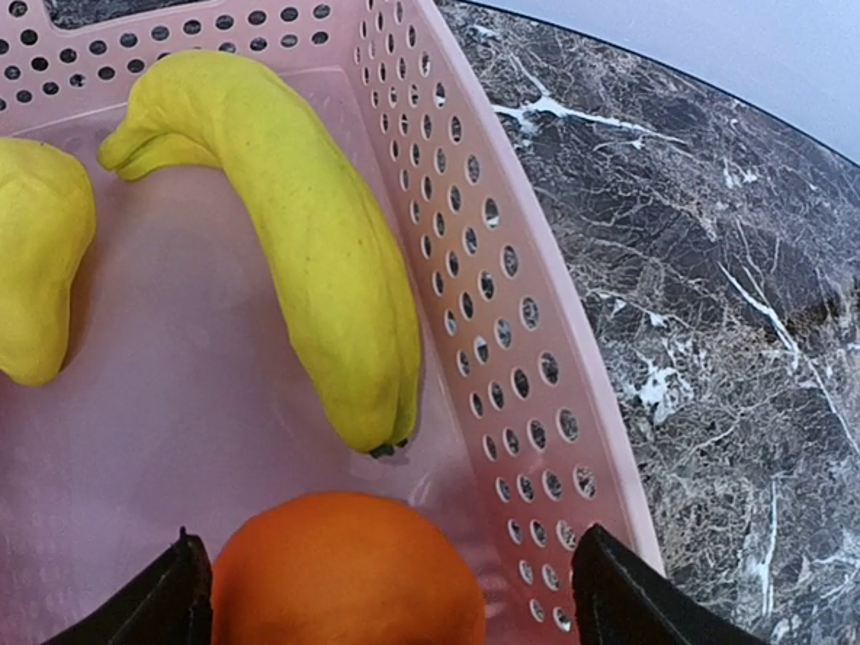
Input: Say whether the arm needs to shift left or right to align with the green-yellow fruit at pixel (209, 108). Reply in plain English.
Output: Measured against the claw, the green-yellow fruit at pixel (209, 108) lies left.
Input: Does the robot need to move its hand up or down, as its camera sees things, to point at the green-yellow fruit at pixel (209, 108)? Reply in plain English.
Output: For the fingers to point right at the green-yellow fruit at pixel (209, 108), the wrist-cam view says move up.
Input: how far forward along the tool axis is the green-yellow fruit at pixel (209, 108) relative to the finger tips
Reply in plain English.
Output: The fingertips would draw level with the green-yellow fruit at pixel (209, 108) after a forward move of 8.6 cm.
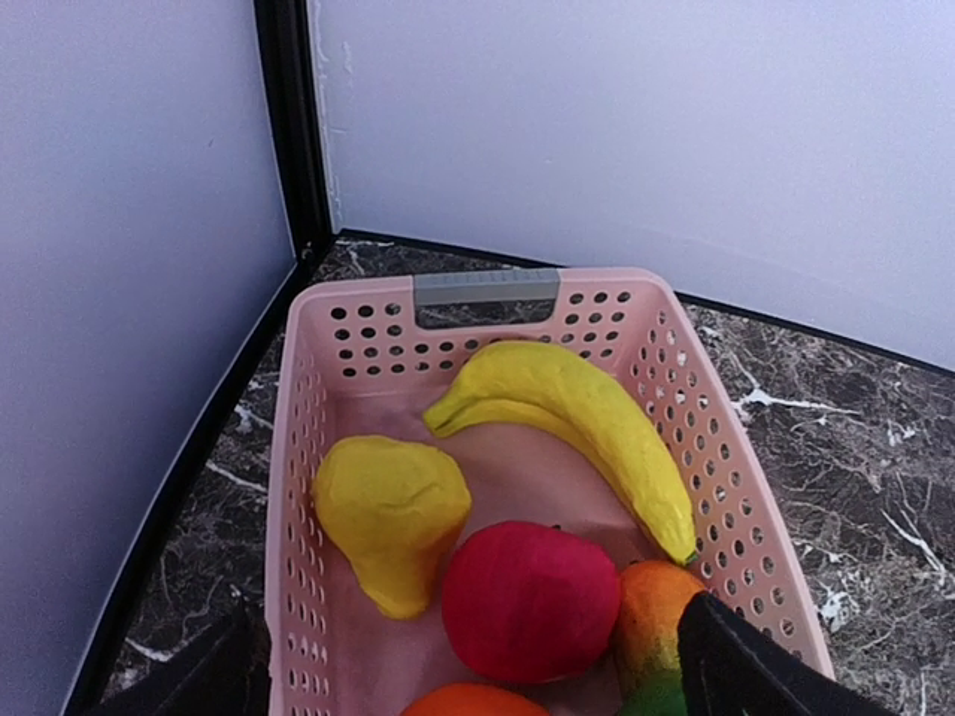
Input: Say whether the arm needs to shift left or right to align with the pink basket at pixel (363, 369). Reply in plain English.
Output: Measured against the claw, the pink basket lies left.
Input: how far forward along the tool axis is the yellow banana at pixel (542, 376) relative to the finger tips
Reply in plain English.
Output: The fingertips would draw level with the yellow banana at pixel (542, 376) after a forward move of 16.7 cm.
